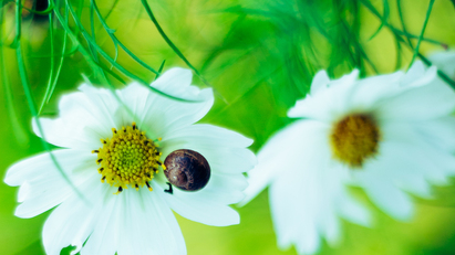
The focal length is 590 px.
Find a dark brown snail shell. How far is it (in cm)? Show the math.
Position in the image: (187, 170)
Endpoints: (165, 160), (208, 179)
Size in pixels = √((208 − 165)² + (179 − 160)²) = 47 px
True size ≈ 1.2 cm
Depth = focal length × true size / size in pixels = 590 × 1.2 / 47 = 15.1 cm
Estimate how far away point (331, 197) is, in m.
0.196
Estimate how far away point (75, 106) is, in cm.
13.5
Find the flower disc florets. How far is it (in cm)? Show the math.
Position in the image: (128, 158)
Endpoints: (97, 158), (159, 160)
Size in pixels = √((159 − 97)² + (160 − 158)²) = 62 px
True size ≈ 1.7 cm
Depth = focal length × true size / size in pixels = 590 × 1.7 / 62 = 16.2 cm
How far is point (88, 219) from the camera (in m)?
0.145
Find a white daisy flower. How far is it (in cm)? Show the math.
Position in the image: (131, 172)
Endpoints: (16, 210), (250, 139)
Size in pixels = √((250 − 16)² + (210 − 139)²) = 245 px
True size ≈ 6.2 cm
Depth = focal length × true size / size in pixels = 590 × 6.2 / 245 = 14.9 cm
